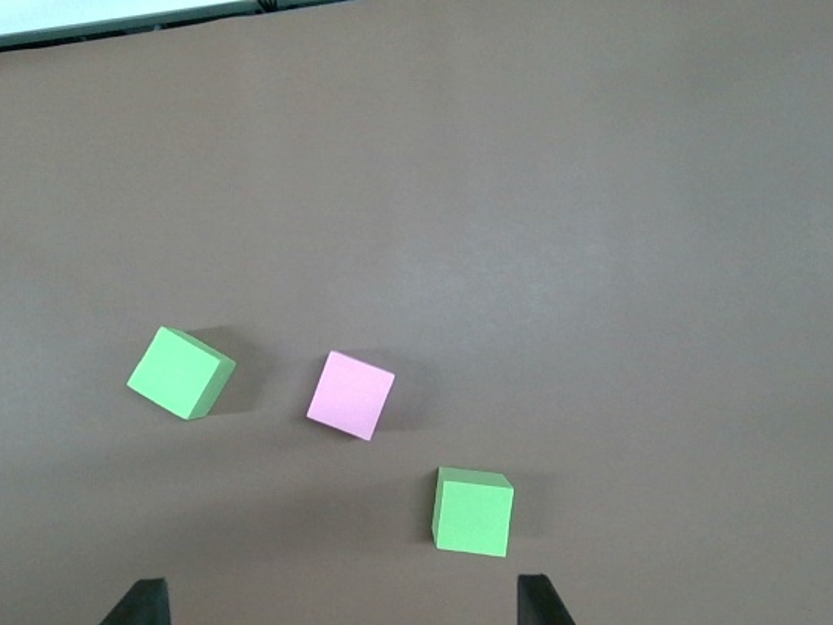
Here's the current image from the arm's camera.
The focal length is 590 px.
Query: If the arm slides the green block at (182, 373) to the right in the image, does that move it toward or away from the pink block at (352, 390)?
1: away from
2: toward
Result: 2
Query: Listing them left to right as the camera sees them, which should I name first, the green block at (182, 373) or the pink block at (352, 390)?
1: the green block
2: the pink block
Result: 1
